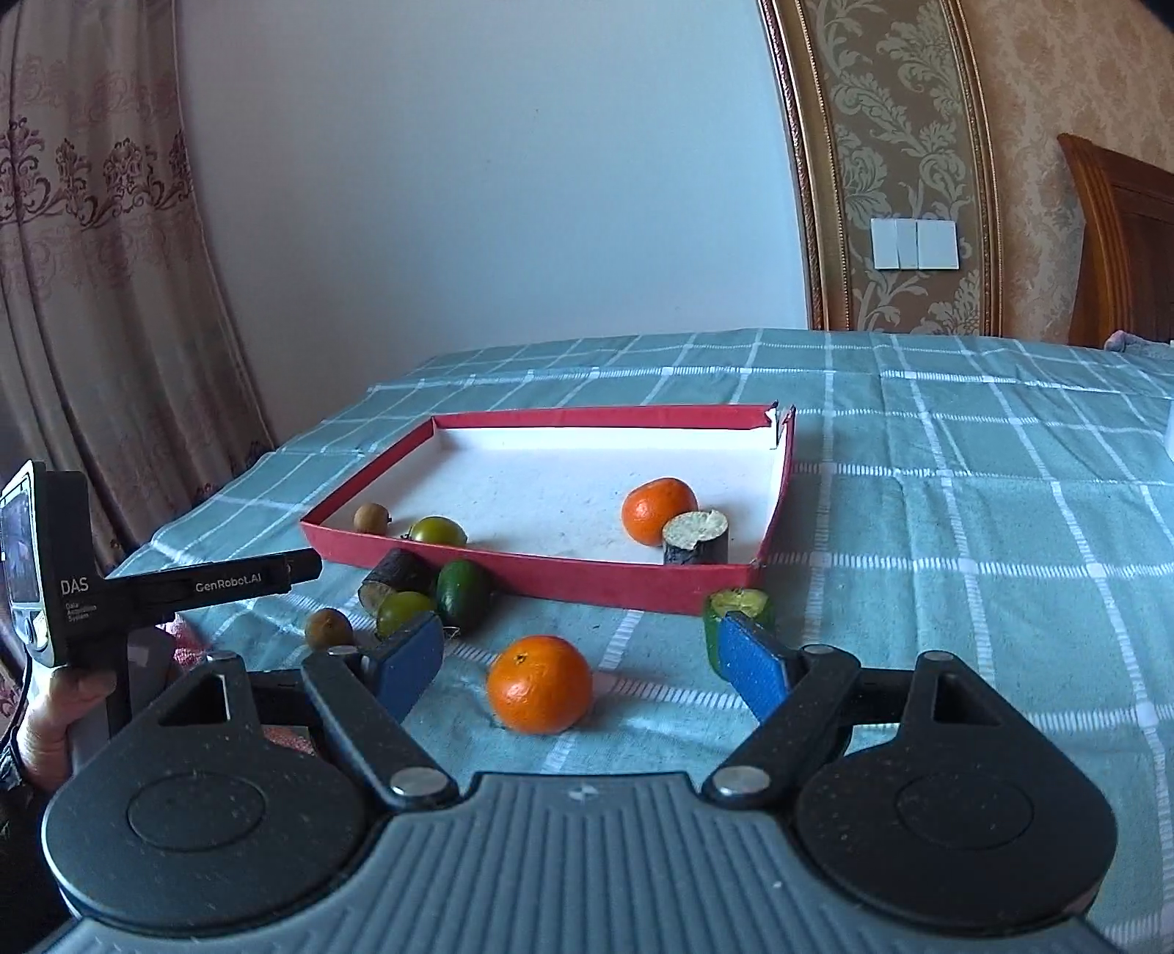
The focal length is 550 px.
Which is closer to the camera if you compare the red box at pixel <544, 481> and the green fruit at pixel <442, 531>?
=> The green fruit is closer.
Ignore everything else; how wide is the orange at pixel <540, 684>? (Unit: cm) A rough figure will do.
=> I'd estimate 4 cm.
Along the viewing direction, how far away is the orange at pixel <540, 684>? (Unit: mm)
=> The depth is 209 mm.
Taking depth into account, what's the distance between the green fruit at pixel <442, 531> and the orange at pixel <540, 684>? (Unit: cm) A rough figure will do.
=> Around 15 cm.
